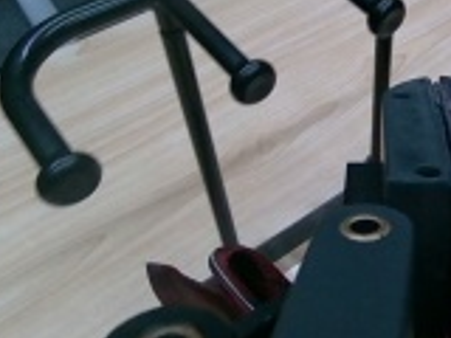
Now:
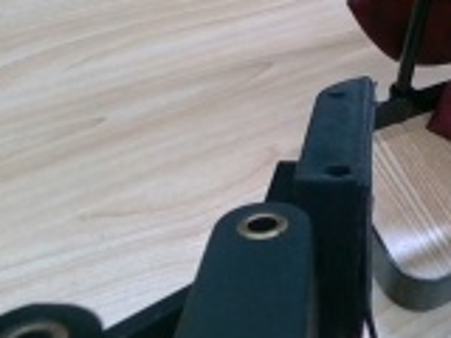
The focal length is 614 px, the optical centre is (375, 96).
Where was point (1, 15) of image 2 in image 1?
out of view
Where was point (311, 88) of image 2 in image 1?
[147, 258]
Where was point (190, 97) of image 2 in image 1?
[12, 301]
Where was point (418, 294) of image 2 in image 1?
out of view
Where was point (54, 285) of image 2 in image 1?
out of view
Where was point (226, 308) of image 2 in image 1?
on the gripper
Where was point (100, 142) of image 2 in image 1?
out of view
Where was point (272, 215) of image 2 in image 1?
on the gripper
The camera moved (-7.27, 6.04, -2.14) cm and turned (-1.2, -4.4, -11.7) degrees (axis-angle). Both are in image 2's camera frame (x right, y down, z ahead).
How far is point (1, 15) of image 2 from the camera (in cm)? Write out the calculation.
Same point in image 1: out of view, so can't triangulate
Depth ≈ 37.7 cm
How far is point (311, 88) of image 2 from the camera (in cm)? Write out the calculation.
Same point in image 1: (147, 258)
Lens distortion: small
With the camera's turn undone = (147, 258) rotated by (1.2, 4.4, 11.7) degrees = (174, 197)
Parallax in x = 174 − 311 = -137 px
Pixels from centre = 174 − 375 = -201 px
Depth = (focal length × move right − pixels from centre × move ahead) / parallax = (614 × (-7.27) − (-201) × (-2.14)) / (-137) = (-4463.78 − 430.14) / (-137) = -4893.92 / (-137) = 35.7 cm
